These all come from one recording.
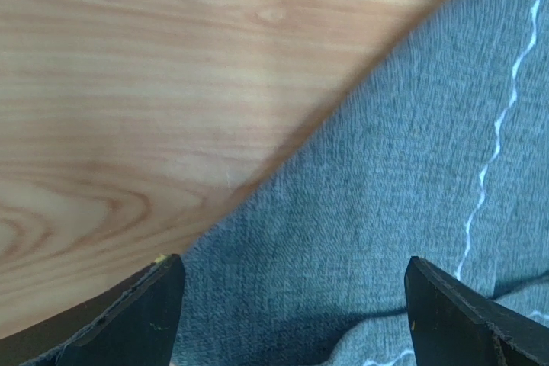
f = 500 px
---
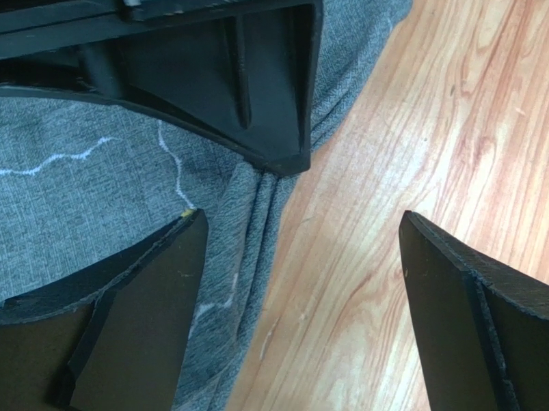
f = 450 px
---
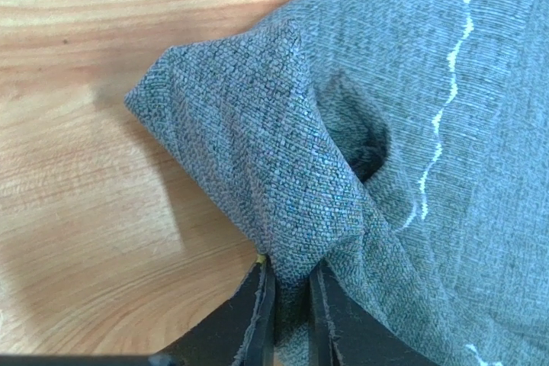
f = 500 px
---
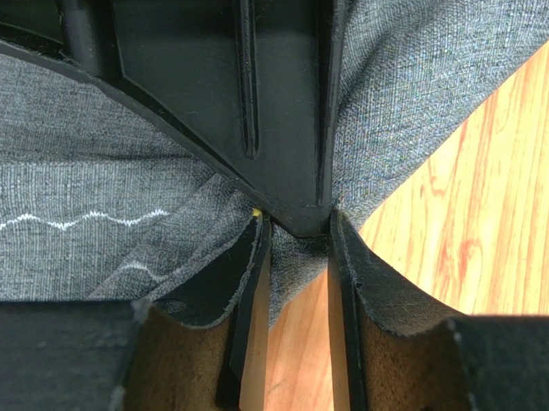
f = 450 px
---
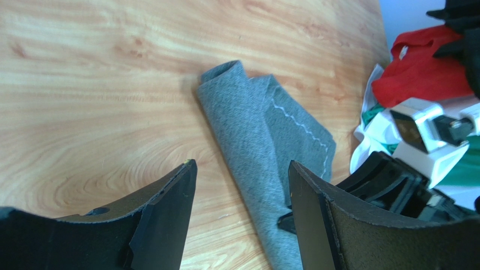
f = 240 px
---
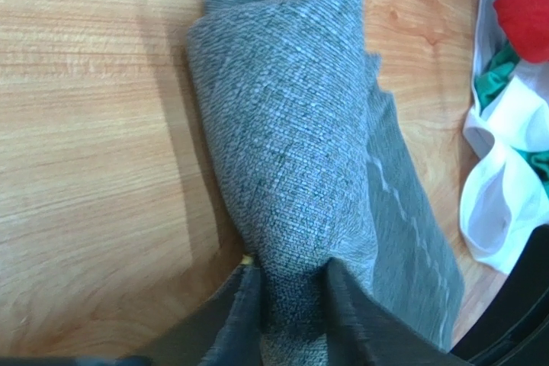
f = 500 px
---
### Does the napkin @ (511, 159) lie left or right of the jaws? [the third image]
right

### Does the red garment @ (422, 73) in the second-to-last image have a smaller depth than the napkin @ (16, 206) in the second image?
no

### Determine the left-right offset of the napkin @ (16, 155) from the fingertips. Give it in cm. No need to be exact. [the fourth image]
left by 11 centimeters

